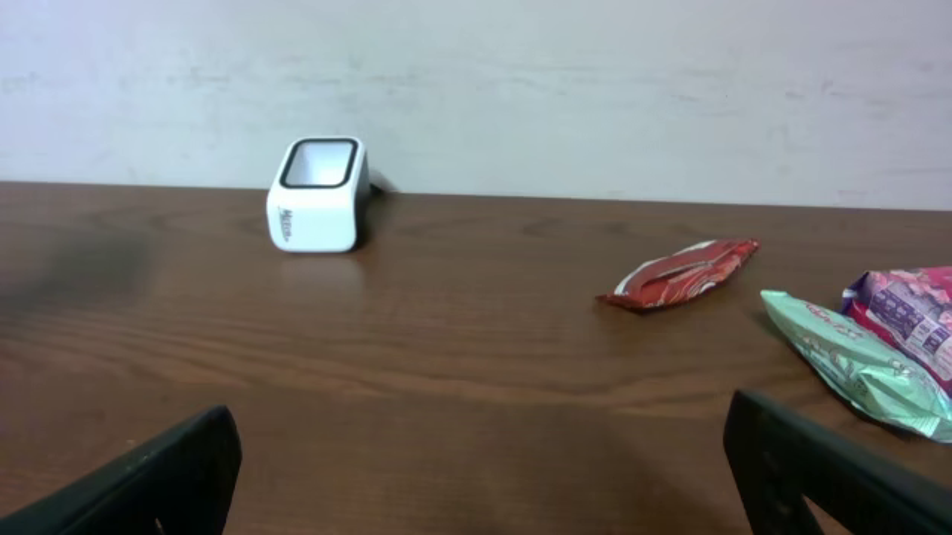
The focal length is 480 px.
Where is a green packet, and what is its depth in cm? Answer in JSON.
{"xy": [873, 376], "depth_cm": 27.4}
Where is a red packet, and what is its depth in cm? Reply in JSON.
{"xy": [676, 277], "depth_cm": 40.3}
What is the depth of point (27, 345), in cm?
37.6
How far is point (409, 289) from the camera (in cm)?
43.5
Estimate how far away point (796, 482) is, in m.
0.075
